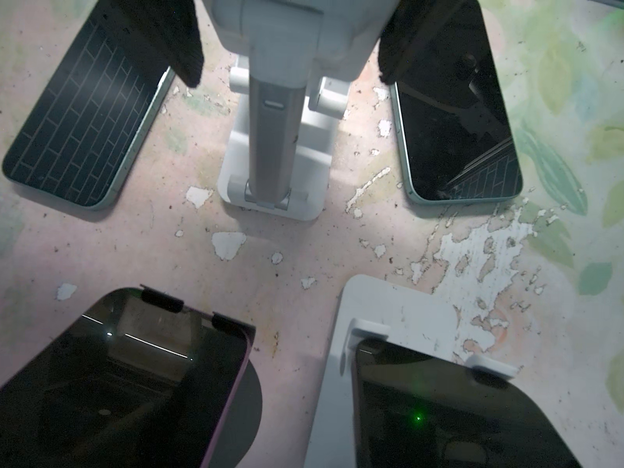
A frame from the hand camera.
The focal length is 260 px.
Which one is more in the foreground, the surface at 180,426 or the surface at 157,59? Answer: the surface at 180,426
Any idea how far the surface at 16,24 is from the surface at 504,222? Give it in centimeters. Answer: 36.9 cm
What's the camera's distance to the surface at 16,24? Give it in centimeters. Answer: 17.3 cm
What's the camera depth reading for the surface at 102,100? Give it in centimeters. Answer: 16.2 cm
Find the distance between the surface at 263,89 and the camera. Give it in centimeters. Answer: 8.0 cm
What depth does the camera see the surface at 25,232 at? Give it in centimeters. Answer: 15.3 cm
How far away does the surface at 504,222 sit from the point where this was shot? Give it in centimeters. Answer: 17.8 cm
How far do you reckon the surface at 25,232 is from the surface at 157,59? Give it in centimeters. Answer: 13.6 cm
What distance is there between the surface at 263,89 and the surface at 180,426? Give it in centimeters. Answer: 10.4 cm
